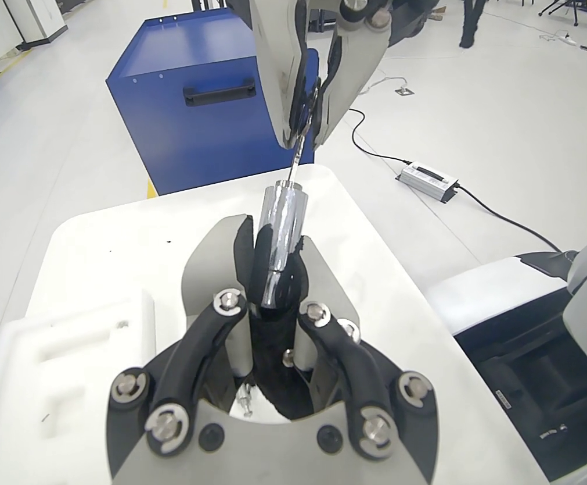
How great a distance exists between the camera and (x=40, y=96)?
2660 millimetres

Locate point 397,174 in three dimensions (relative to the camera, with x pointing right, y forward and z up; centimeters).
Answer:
(59.6, 163.4, 38.9)

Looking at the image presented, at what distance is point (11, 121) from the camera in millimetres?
2294

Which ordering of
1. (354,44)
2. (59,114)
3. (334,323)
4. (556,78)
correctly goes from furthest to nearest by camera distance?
(556,78) > (59,114) > (354,44) > (334,323)

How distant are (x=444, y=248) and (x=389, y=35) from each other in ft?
4.346

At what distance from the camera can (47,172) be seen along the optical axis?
1.702 meters

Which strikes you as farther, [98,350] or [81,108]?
[81,108]

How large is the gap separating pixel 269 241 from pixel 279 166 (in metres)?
0.604

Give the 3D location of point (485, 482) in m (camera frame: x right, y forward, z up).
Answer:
(0.193, 0.270, -0.240)

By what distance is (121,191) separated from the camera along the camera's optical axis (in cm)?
156.2

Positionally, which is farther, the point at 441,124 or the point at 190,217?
the point at 441,124

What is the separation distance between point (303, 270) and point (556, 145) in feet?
8.256

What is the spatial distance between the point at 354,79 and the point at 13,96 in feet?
14.712

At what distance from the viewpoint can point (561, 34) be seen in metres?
3.526

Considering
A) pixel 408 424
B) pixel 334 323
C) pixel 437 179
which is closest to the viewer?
pixel 408 424

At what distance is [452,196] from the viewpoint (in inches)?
58.42

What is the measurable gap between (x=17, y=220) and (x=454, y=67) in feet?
12.396

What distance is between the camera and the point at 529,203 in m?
1.460

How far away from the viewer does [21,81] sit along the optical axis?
3100 mm

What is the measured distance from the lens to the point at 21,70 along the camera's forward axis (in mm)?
3426

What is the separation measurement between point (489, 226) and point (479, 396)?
4.193 ft

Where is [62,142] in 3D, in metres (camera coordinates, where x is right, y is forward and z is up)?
(-1.779, 1.955, 0.772)

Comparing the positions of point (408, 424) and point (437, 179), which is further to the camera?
point (437, 179)
